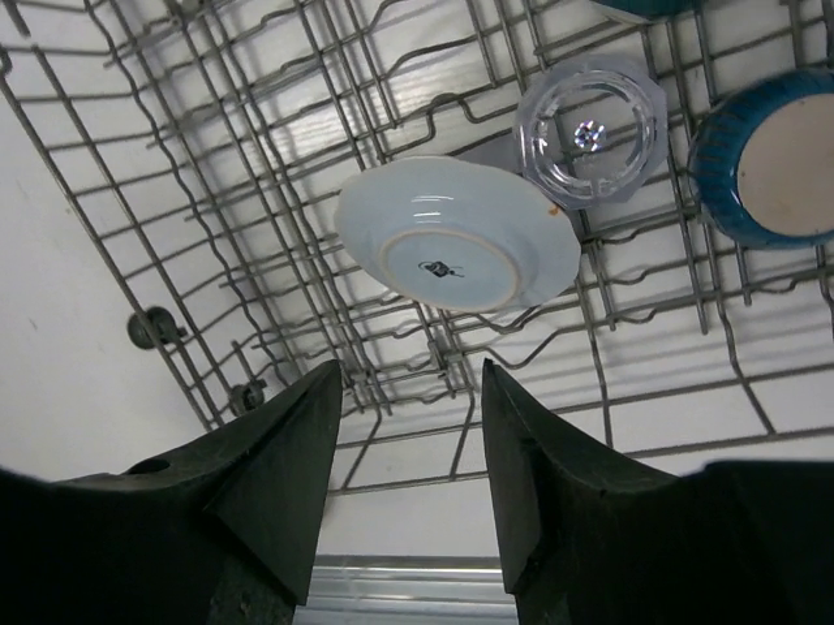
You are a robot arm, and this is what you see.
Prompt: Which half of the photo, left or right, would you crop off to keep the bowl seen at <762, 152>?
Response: Left

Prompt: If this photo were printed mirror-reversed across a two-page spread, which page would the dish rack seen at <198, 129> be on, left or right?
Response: Right

